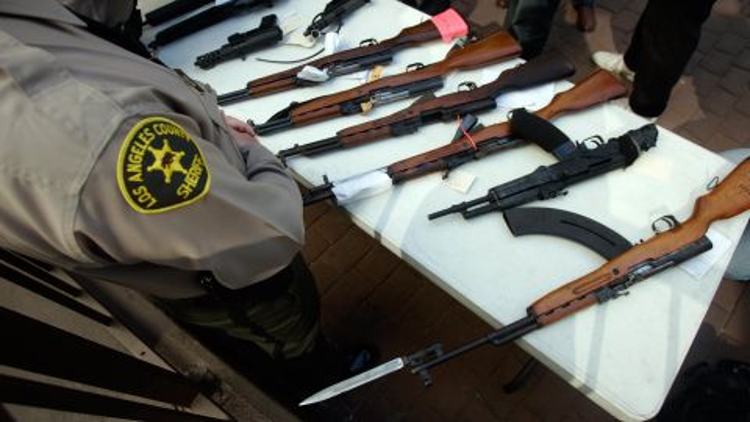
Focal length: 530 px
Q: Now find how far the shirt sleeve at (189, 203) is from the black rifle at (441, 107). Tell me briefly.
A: Approximately 0.87 m.
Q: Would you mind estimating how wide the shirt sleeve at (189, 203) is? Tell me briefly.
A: I'd estimate 0.19 m.
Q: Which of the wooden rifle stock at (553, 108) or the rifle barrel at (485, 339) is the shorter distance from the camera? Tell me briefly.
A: The rifle barrel is closer to the camera.
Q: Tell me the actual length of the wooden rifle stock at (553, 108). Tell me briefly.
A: 0.64 m end to end.
